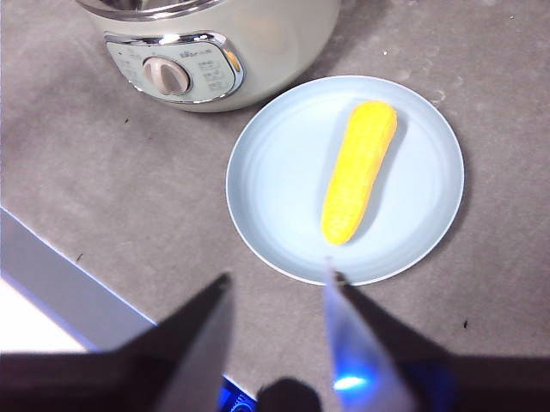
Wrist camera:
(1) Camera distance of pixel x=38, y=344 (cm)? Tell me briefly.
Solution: 36.5 centimetres.
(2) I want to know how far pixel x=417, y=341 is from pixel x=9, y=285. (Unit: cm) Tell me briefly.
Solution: Just about 43.6 centimetres.
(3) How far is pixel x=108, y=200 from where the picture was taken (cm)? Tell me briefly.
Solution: Close to 39.7 centimetres.
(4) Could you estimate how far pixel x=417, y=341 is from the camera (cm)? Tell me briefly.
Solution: Roughly 8.6 centimetres.
